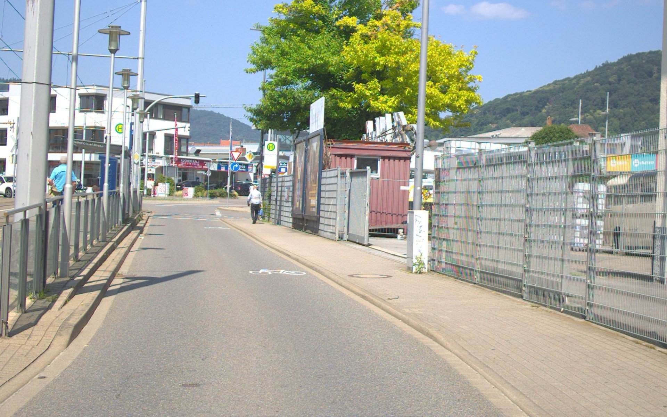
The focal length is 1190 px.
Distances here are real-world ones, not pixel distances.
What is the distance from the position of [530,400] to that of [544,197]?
7.32m

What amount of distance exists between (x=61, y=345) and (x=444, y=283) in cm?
901

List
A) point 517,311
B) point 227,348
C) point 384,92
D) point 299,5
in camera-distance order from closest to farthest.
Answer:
1. point 227,348
2. point 517,311
3. point 384,92
4. point 299,5

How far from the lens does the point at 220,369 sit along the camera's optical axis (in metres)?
9.81

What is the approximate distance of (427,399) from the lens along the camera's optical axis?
866 centimetres

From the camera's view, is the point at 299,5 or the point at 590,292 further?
the point at 299,5

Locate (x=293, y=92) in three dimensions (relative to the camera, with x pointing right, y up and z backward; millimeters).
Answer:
(-1649, 4886, -52374)

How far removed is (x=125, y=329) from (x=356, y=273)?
28.3ft

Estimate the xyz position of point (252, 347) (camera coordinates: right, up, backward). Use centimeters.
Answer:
(-74, -132, -1109)

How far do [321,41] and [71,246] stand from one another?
123 ft

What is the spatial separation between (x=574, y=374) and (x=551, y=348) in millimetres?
1431

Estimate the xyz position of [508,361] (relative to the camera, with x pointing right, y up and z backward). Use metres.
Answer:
(1.59, -1.40, -10.65)

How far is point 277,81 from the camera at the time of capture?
57.2 meters

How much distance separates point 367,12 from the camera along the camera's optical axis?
182 feet

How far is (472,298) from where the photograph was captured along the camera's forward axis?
53.1ft

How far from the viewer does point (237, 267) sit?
71.7ft

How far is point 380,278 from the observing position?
19.4 meters

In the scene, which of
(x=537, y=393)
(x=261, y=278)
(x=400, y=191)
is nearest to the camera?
(x=537, y=393)

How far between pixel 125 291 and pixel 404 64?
34934 mm

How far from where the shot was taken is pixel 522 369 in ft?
33.4

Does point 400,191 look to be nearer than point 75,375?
No

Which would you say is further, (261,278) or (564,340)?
(261,278)

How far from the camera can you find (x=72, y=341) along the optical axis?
10.8 meters
